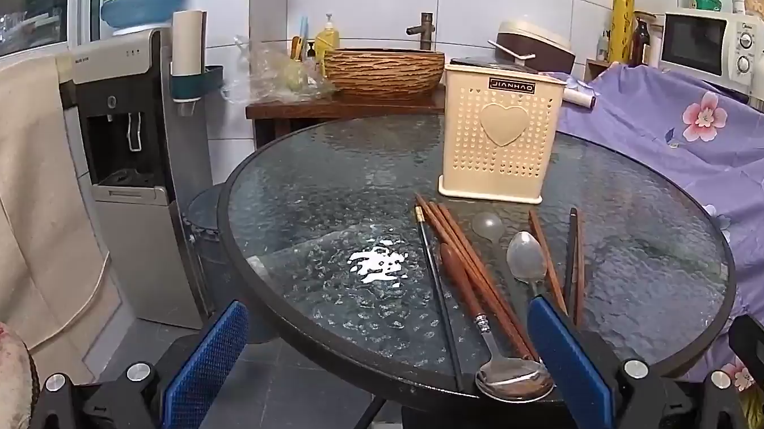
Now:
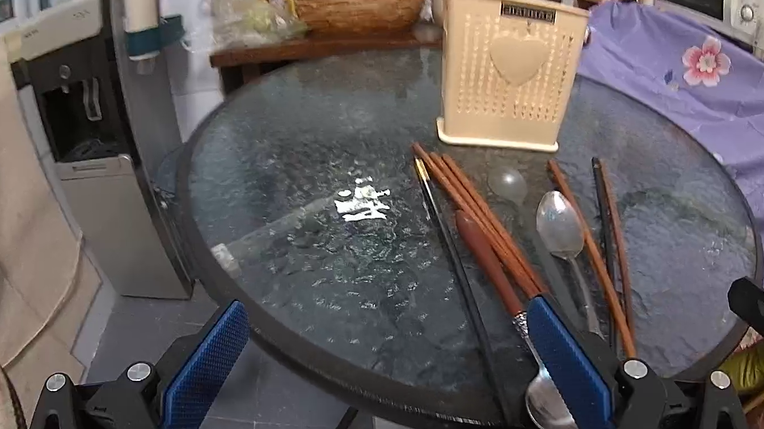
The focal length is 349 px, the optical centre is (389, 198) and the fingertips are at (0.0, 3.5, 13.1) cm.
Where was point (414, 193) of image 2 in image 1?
[411, 231]
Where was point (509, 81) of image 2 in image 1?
[496, 143]
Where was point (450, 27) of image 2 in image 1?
[448, 98]
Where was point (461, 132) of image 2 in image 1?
[457, 187]
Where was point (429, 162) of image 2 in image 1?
[426, 208]
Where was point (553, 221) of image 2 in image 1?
[519, 254]
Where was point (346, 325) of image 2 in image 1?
[346, 316]
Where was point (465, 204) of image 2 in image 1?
[449, 239]
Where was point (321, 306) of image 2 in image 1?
[328, 301]
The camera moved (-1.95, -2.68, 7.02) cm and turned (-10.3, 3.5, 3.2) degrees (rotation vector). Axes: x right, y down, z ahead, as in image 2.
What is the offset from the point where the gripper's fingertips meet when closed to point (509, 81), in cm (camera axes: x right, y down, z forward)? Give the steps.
Match in image 1: (496, 143)
Lens distortion: too large to triangulate
Depth ~ 31.0 cm
Right of the camera ~ 11.6 cm
Down from the camera ~ -11.3 cm
From the fingertips = (right, down, depth) - fingertips = (11.6, -11.3, 31.0) - (0.0, 3.5, 13.1) = (11.6, -14.8, 17.9) cm
Between the fingers? no
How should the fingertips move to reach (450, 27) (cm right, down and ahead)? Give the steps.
Match in image 1: (448, 98)
Lens distortion: too large to triangulate
Depth ~ 28.6 cm
Right of the camera ~ 5.6 cm
Down from the camera ~ -15.5 cm
From the fingertips = (right, down, depth) - fingertips = (5.6, -15.5, 28.6) - (0.0, 3.5, 13.1) = (5.6, -19.0, 15.5) cm
Between the fingers? no
